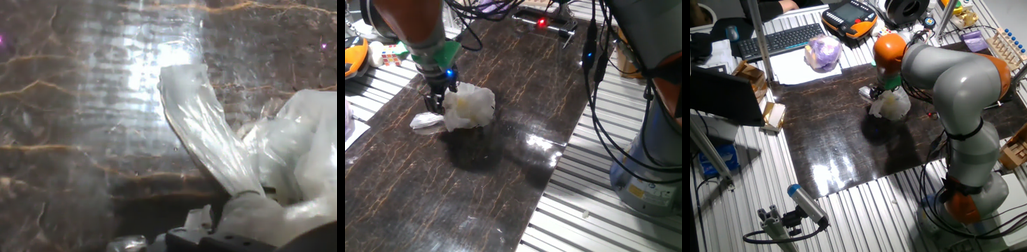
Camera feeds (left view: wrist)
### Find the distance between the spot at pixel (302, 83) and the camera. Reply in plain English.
The spot at pixel (302, 83) sits 31.3 centimeters from the camera.

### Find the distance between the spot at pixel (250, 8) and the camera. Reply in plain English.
The spot at pixel (250, 8) sits 31.3 centimeters from the camera.

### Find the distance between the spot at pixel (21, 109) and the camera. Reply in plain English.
The spot at pixel (21, 109) sits 30.4 centimeters from the camera.

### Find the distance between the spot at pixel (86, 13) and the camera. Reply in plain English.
The spot at pixel (86, 13) sits 30.8 centimeters from the camera.

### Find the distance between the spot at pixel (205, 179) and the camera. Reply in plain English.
The spot at pixel (205, 179) sits 30.9 centimeters from the camera.

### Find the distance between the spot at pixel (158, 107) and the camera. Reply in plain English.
The spot at pixel (158, 107) sits 30.8 centimeters from the camera.

